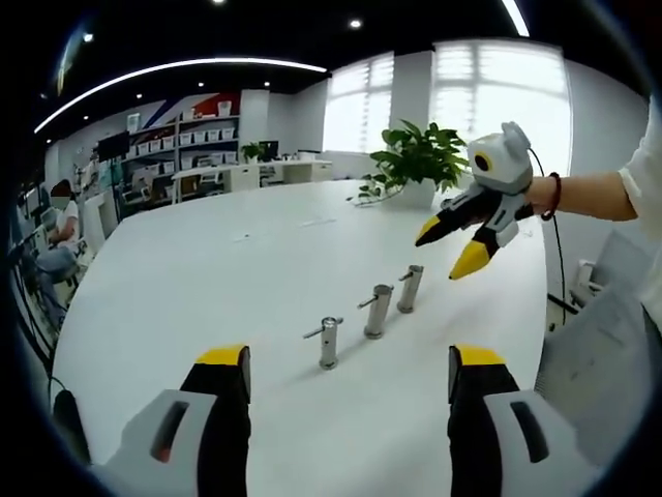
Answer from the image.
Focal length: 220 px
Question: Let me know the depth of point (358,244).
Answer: 480 mm

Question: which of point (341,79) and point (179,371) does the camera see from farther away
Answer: Point (341,79)

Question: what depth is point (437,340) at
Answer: 242 mm

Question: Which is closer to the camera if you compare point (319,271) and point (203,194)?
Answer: Point (319,271)

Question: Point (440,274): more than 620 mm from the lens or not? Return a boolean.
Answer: False

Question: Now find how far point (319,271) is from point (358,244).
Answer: 141 mm

